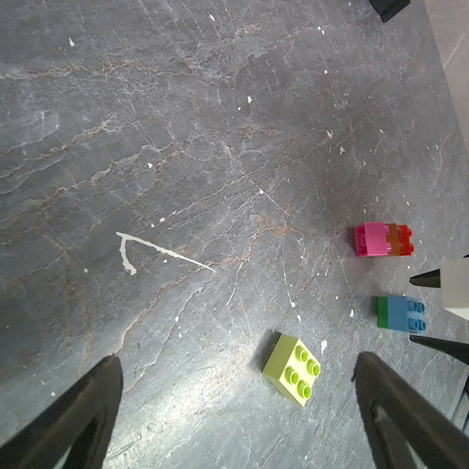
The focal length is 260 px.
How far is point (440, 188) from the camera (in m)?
0.47
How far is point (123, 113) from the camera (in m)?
0.17
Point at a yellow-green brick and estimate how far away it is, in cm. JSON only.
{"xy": [293, 368], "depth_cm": 18.9}
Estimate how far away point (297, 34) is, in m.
0.29
